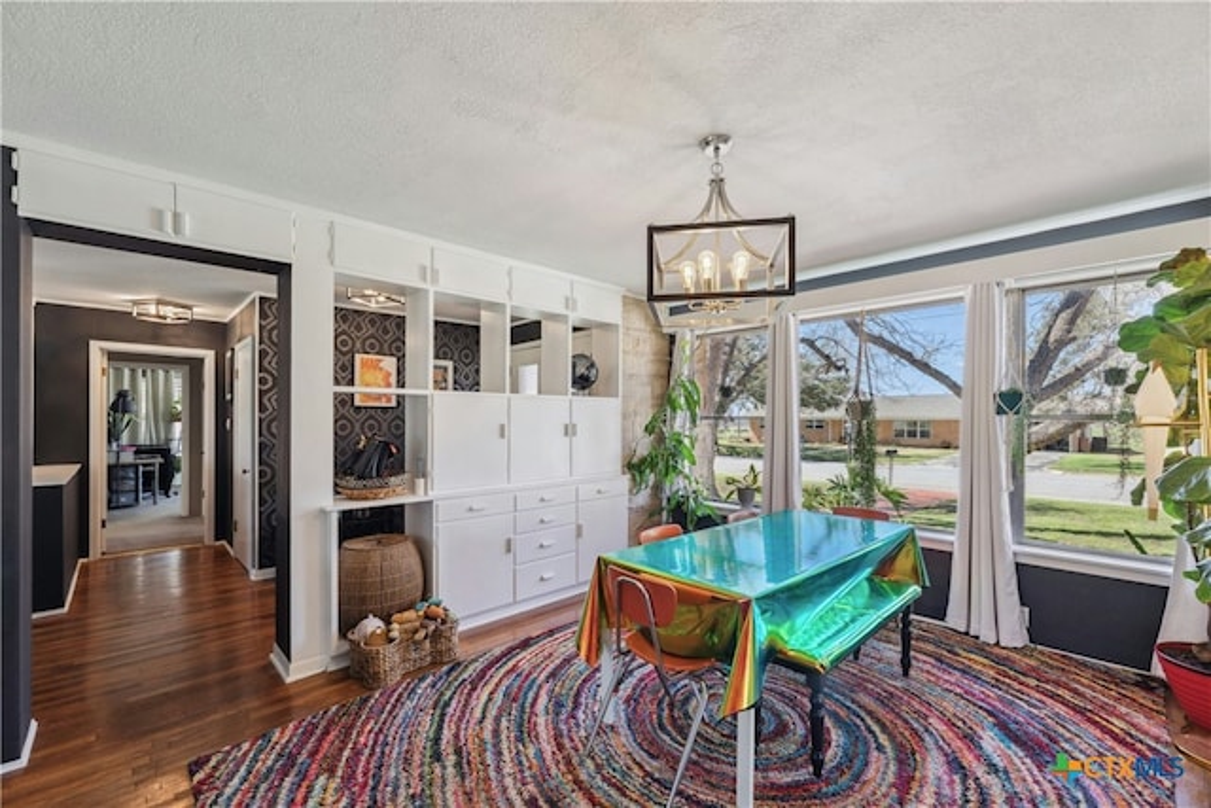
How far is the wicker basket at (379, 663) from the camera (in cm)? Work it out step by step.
Opposite edges: (349, 670), (404, 670)
True size ≈ 28.6 cm
Apparent size = 404 - 349 = 55 px
Focal length ≈ 520 px
Depth = focal length · true size / apparent size = 520 · 28.6 / 55 = 270.4 cm
